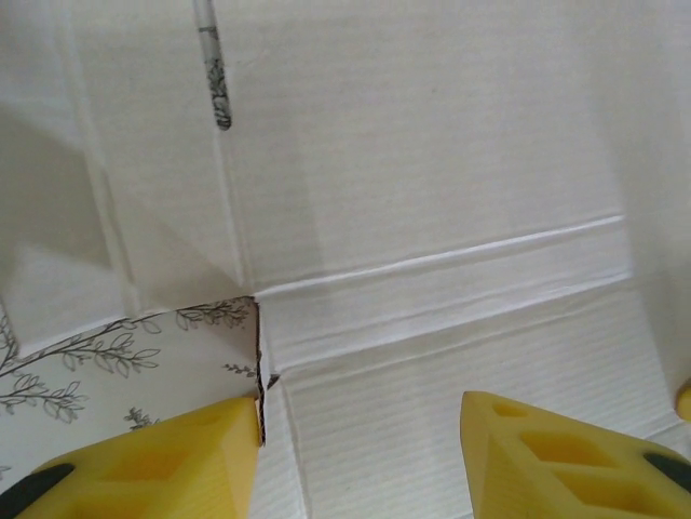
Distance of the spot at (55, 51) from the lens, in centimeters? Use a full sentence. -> The spot at (55, 51) appears at a camera distance of 9.5 centimeters.
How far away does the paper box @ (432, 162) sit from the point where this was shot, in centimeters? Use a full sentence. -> The distance from the camera to the paper box @ (432, 162) is 12.9 centimeters.
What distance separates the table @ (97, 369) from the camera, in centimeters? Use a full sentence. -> The table @ (97, 369) lies at roughly 11.1 centimeters from the camera.
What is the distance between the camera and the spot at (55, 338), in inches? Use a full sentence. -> The z-distance from the camera to the spot at (55, 338) is 4.2 inches.
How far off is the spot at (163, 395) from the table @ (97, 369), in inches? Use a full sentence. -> distance from the table @ (97, 369) to the spot at (163, 395) is roughly 0.7 inches
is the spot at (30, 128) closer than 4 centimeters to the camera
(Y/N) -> N.
